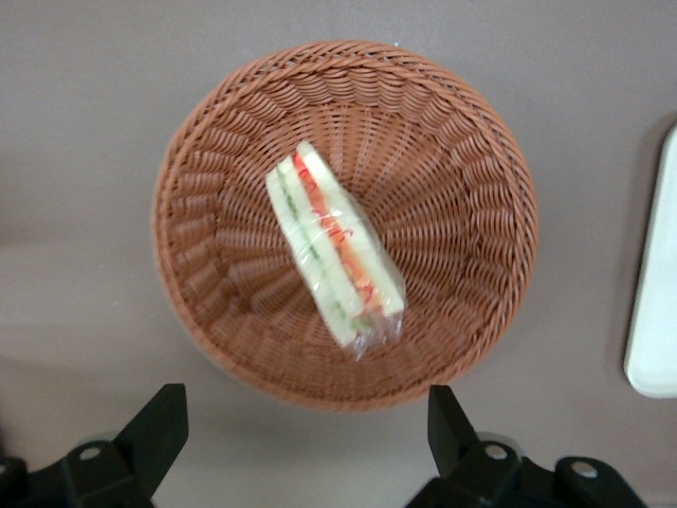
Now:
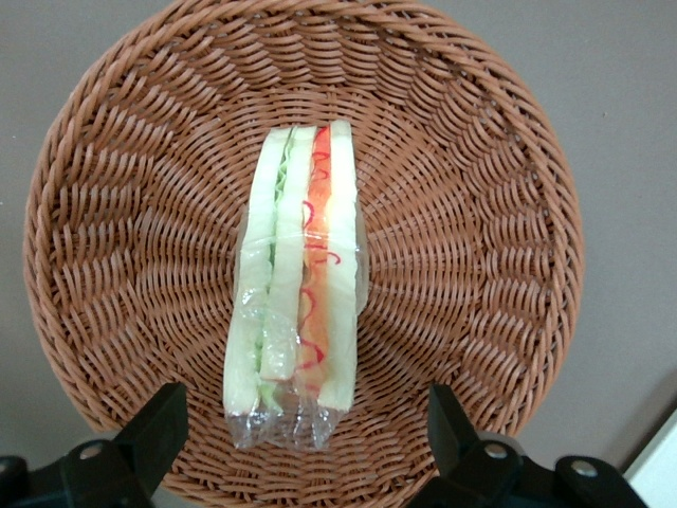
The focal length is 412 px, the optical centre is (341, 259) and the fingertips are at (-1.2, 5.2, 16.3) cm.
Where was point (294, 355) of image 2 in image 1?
[358, 298]
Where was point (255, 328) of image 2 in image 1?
[330, 297]
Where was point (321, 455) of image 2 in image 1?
[403, 348]
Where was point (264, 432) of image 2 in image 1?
[363, 345]
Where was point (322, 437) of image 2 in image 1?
[396, 332]
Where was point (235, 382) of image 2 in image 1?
[338, 330]
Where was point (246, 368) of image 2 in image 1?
[339, 320]
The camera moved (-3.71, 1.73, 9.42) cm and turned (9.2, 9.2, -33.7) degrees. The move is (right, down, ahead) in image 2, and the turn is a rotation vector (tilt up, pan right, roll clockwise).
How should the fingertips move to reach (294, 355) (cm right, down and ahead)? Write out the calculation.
Same point in image 1: (358, 298)
Lens distortion: small
With the camera's turn undone = (358, 298) rotated by (-9.2, -9.2, 33.7) degrees = (250, 347)
Parallax in x = 250 - 294 = -44 px
Pixels from centre = 250 - 341 = -91 px
Depth = (focal length * move right - pixels from centre * move ahead) / parallax = (412 * (-3.71) - (-91) * 9.42) / (-44) = (-1528.52 - (-857.22)) / (-44) = -671.3 / (-44) = 15.3 cm
Right of the camera = (x - centre x) * depth / focal length = (294 - 341) * 15.3 / 412 = -1.7 cm
Down from the camera = (y - centre y) * depth / focal length = (355 - 259) * 15.3 / 412 = 3.6 cm
Offset = (right, down, depth) - fingertips = (-1.7, 3.6, 15.3) - (-1.2, 5.2, 16.3) = (-0.5, -1.6, -1.0) cm
If I closed now, would that point be between the fingertips? no
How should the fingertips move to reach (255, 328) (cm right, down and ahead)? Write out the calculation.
Same point in image 1: (330, 297)
Lens distortion: small
With the camera's turn undone = (330, 297) rotated by (-9.2, -9.2, 33.7) degrees = (226, 330)
Parallax in x = 226 - 255 = -29 px
Pixels from centre = 226 - 341 = -115 px
Depth = (focal length * move right - pixels from centre * move ahead) / parallax = (412 * (-3.71) - (-115) * 9.42) / (-29) = (-1528.52 - (-1083.3)) / (-29) = -445.22 / (-29) = 15.4 cm
Right of the camera = (x - centre x) * depth / focal length = (255 - 341) * 15.4 / 412 = -3.2 cm
Down from the camera = (y - centre y) * depth / focal length = (328 - 259) * 15.4 / 412 = 2.6 cm
Offset = (right, down, depth) - fingertips = (-3.2, 2.6, 15.4) - (-1.2, 5.2, 16.3) = (-2.0, -2.6, -0.9) cm
If I closed now, would that point be between the fingertips? no
